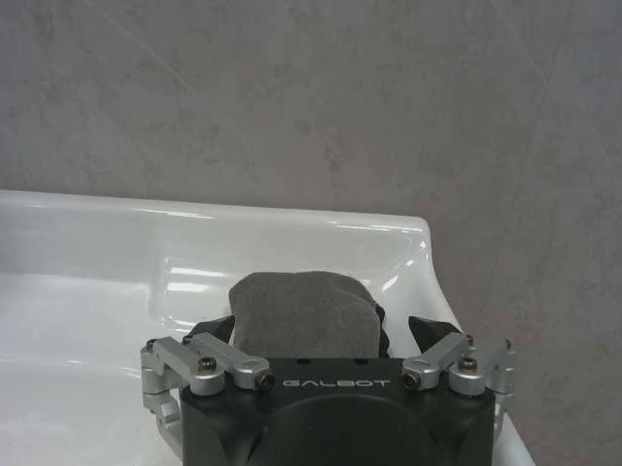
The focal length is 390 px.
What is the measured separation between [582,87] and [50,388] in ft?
1.420

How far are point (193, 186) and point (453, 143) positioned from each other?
219mm

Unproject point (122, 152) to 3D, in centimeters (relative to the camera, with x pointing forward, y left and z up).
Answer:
(31.7, 15.5, 6.6)

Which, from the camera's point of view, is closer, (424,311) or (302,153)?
(424,311)

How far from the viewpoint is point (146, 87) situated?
29.5 centimetres

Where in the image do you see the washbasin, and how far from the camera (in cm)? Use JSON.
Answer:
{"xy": [110, 263], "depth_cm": 32.2}

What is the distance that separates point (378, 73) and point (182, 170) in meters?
0.175

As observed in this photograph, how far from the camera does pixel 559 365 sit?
1.366ft

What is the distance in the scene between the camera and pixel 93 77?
291mm

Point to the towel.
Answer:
(304, 310)

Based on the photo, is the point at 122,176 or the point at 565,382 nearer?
the point at 122,176

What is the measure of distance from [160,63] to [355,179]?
6.94 inches

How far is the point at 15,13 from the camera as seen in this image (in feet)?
0.893

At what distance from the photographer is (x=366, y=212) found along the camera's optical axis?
13.55 inches

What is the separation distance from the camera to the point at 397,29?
28.1cm

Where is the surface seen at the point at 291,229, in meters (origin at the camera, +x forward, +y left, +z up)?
(0.317, 0.016, 0.003)

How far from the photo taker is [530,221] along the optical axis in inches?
13.72

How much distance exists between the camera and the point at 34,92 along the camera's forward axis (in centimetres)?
29.6

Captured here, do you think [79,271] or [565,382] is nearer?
[79,271]
